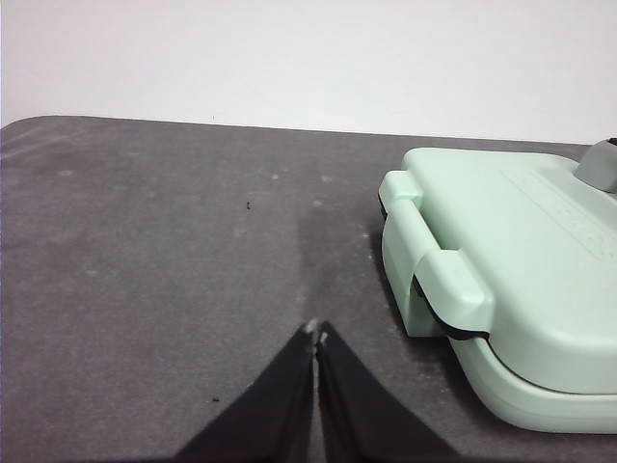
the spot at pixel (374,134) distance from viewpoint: 71.2 cm.
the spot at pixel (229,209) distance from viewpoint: 45.4 cm.
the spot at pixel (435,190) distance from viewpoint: 32.8 cm.
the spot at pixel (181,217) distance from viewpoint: 43.1 cm.
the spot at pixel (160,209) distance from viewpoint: 44.1 cm.
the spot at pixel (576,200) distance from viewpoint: 32.0 cm.
